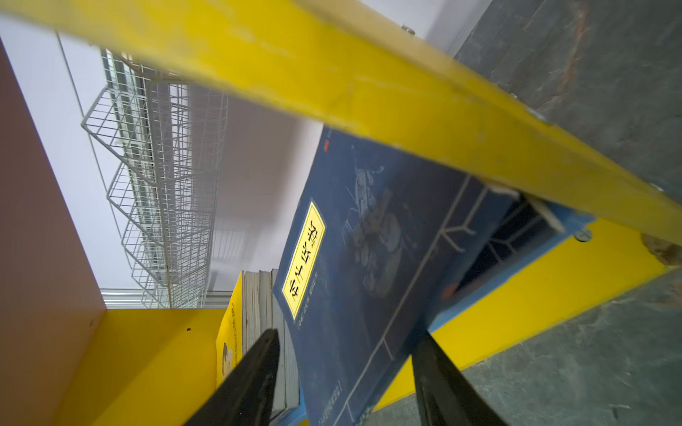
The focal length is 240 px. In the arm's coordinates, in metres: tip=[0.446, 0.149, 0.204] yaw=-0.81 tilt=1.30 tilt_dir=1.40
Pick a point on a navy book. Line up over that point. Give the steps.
Navy book: at (394, 218)
Going straight down, the gripper lands at: (372, 340)
Gap right in the picture: about 0.027 m
Gap up in the picture: about 0.041 m
Picture right, in the arm's axes = (cos(yaw), sin(yaw)) = (cos(-0.81), sin(-0.81)) = (0.689, -0.724)
Picture up, in the arm's axes = (-sin(yaw), cos(yaw)) = (0.724, 0.689)
Move = gap right * picture right + gap up * picture up = 0.027 * (0.689, -0.724) + 0.041 * (0.724, 0.689) = (0.048, 0.009) m
Goal = tip + move = (0.446, 0.149) + (0.048, 0.009) = (0.494, 0.158) m
Distance to move = sqrt(0.048^2 + 0.009^2) = 0.049 m
Lined up already (within 0.02 m)? 0.049 >= 0.02, so no
